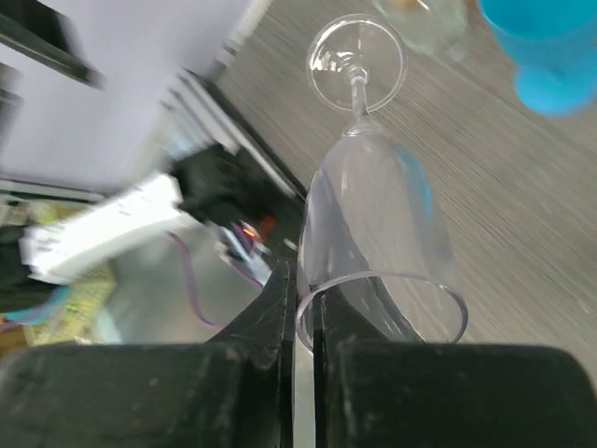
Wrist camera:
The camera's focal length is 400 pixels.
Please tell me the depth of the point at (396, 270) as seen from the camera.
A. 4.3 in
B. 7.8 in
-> A
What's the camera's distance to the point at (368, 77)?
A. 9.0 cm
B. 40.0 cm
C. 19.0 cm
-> C
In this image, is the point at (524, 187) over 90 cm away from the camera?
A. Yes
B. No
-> B
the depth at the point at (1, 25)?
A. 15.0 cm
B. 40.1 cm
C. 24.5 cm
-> A
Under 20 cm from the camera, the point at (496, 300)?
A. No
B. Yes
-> A
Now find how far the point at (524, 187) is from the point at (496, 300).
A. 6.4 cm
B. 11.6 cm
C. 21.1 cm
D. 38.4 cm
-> B
